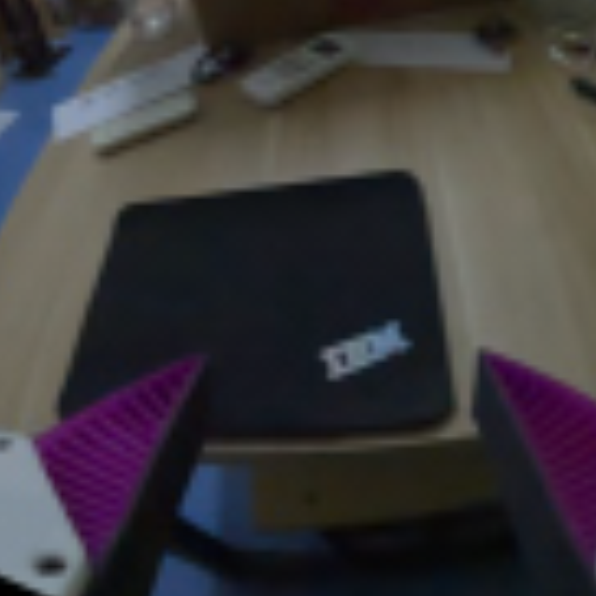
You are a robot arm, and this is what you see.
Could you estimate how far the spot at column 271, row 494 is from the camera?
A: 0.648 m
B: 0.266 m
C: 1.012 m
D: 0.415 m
A
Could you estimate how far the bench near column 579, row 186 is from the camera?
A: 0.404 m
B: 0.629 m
A
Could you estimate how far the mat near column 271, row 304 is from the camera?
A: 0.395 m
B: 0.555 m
A
